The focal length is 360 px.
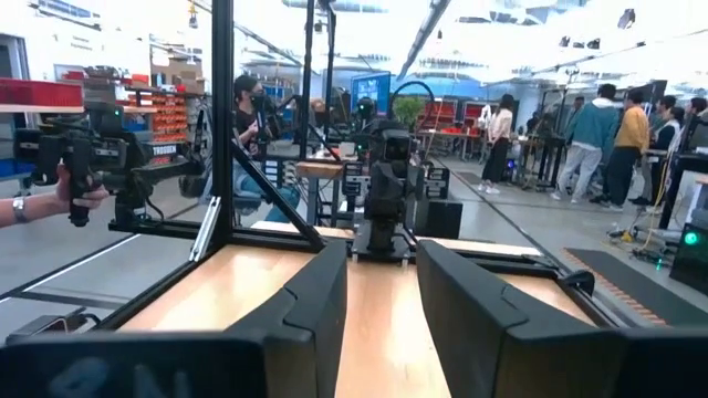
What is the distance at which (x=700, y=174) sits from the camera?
318.3 cm

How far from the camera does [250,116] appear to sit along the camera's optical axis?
2.249 m

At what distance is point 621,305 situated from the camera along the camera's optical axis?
240.2 cm

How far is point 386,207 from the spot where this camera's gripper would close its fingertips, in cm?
65.1

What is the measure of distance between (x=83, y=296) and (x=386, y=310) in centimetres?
214.9

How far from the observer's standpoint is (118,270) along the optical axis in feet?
7.719

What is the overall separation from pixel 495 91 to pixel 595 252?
2.809 m

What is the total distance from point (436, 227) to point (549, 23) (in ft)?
13.535

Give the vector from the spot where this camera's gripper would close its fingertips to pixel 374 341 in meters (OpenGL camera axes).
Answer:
(0.022, -0.184, -0.398)

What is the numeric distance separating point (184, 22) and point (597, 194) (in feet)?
19.183

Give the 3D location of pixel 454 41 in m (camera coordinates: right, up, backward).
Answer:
(1.407, 2.171, -4.872)

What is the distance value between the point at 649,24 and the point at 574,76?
971 millimetres

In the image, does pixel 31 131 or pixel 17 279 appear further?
pixel 17 279

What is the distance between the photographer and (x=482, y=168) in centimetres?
574.8

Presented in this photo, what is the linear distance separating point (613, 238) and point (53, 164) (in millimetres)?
4540

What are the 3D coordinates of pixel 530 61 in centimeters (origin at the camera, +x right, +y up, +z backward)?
(253.4, 195.7, -501.1)

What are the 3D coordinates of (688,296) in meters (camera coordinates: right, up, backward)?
(2.500, -0.725, -2.615)

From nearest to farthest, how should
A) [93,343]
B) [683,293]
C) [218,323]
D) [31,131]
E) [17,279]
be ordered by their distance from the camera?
[93,343]
[218,323]
[31,131]
[17,279]
[683,293]

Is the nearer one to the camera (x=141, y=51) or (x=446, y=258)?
(x=446, y=258)

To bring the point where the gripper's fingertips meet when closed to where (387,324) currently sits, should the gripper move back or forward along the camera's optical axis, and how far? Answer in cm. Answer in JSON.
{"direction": "forward", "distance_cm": 44.1}

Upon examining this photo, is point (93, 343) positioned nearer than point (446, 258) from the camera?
Yes

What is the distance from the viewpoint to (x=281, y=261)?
0.761 metres

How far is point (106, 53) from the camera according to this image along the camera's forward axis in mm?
3979

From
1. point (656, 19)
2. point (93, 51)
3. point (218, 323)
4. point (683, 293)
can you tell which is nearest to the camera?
point (218, 323)

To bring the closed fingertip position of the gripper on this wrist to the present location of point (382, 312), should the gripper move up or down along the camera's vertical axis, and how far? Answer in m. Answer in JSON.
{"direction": "down", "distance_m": 0.168}

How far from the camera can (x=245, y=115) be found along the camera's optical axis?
2.241 meters

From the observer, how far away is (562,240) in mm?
3588
